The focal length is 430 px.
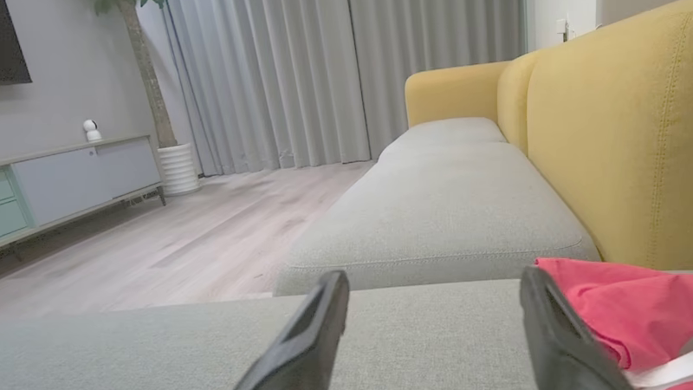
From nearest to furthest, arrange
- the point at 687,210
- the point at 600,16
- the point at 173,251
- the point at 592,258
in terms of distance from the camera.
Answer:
the point at 687,210 < the point at 592,258 < the point at 600,16 < the point at 173,251

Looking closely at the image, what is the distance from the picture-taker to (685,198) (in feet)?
1.608

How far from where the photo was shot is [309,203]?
2.668 m

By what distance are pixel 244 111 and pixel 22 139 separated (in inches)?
69.57

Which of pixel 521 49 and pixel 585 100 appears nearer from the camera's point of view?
pixel 585 100

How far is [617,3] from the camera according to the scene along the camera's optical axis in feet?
4.702

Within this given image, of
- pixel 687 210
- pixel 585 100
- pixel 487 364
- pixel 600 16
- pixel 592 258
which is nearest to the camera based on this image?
pixel 487 364

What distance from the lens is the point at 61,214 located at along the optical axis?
2.536 metres

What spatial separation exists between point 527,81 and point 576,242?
113.0 cm

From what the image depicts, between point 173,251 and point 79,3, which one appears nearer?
point 173,251

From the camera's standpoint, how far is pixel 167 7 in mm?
4152

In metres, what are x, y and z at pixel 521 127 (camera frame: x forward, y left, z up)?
(1.651, -0.692, 0.274)

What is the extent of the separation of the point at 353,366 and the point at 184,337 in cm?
20.7

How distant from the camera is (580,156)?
798 millimetres

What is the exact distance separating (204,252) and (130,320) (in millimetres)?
1557

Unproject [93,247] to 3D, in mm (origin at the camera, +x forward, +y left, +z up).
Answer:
(2481, 1310, -287)

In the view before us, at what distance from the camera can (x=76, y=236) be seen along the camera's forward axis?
2.798m

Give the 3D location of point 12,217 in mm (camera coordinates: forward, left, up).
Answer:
(2280, 1556, -116)

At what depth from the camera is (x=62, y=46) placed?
3.135 metres

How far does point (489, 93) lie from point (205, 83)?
2.651 meters

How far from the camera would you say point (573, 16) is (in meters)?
1.959

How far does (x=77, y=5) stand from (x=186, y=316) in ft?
11.325
